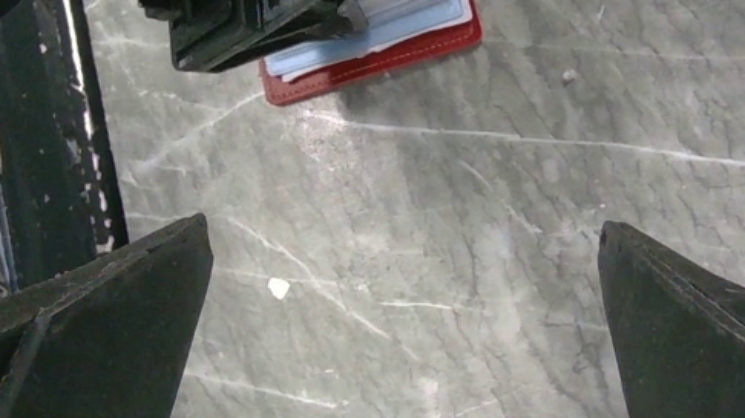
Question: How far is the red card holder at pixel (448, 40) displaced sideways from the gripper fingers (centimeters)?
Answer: Roughly 1.5 cm right.

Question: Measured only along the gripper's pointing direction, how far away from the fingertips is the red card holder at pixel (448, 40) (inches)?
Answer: Roughly 5.5 in ahead of the tips.

